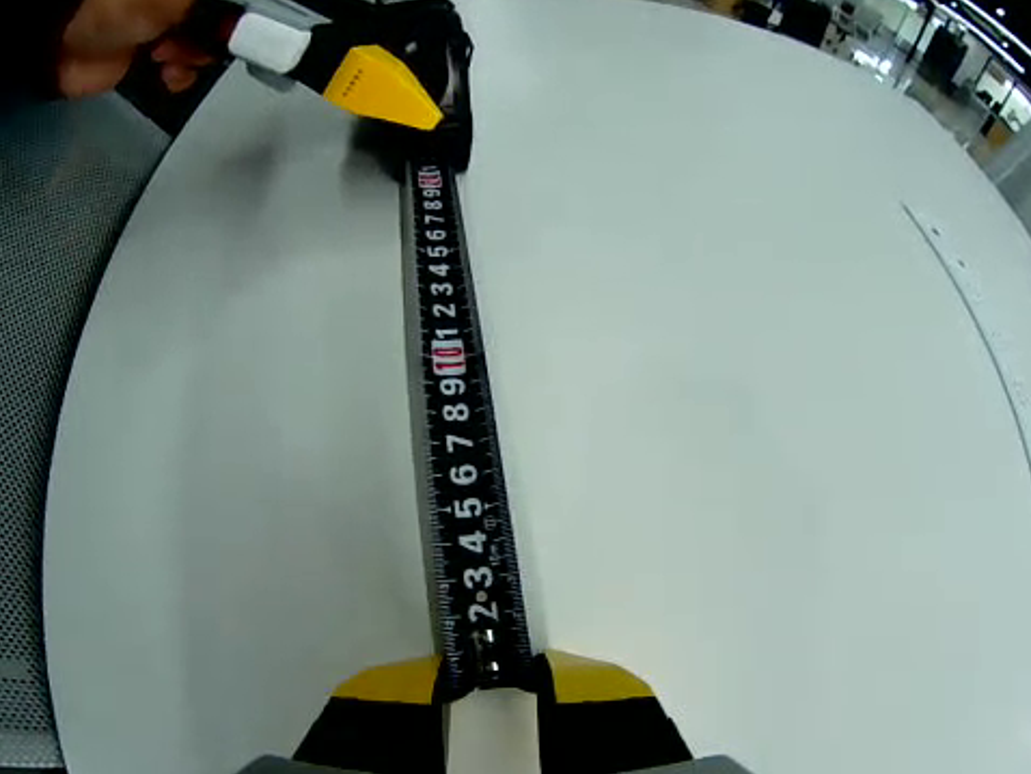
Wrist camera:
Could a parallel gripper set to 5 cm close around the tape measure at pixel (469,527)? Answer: yep
